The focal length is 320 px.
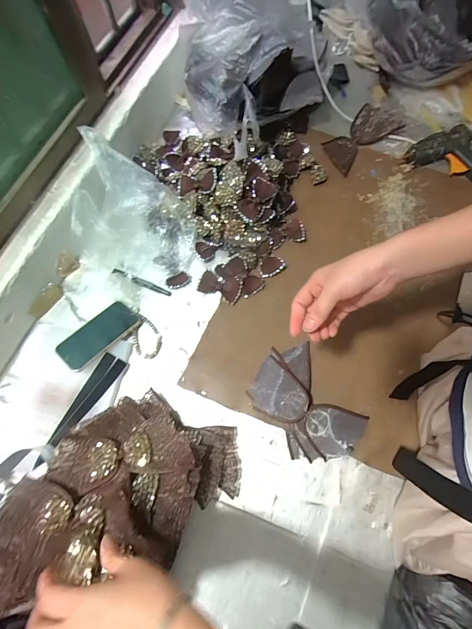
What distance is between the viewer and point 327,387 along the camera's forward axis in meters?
0.605

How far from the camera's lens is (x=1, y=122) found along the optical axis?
640 mm

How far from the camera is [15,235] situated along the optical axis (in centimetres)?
60.6

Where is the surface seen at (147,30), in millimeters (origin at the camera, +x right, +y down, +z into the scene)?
(-226, -730, 808)

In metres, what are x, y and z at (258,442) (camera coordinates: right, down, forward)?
(0.041, 0.235, 0.579)

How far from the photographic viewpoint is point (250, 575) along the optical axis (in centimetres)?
51.5

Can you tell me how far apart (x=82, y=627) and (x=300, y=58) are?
109.9cm

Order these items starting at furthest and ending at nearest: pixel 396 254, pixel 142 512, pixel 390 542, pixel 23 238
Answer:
1. pixel 23 238
2. pixel 390 542
3. pixel 142 512
4. pixel 396 254

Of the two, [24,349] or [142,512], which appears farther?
[24,349]

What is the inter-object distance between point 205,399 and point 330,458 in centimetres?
24.9

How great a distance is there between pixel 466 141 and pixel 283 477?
0.837 m

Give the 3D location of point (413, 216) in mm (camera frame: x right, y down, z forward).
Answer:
(407, -225, 722)

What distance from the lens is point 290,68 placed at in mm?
695

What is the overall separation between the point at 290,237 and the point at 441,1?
724mm

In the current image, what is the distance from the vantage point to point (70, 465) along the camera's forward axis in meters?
0.487

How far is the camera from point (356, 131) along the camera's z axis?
2.603 feet

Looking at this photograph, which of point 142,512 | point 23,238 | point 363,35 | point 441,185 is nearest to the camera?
point 142,512

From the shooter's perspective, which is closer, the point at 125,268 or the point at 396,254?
the point at 396,254

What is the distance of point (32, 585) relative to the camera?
0.408 meters

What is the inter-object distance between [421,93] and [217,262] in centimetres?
68.7

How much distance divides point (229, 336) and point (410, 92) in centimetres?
78.2

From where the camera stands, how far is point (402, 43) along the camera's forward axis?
74.3 cm

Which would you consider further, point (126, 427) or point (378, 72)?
point (378, 72)
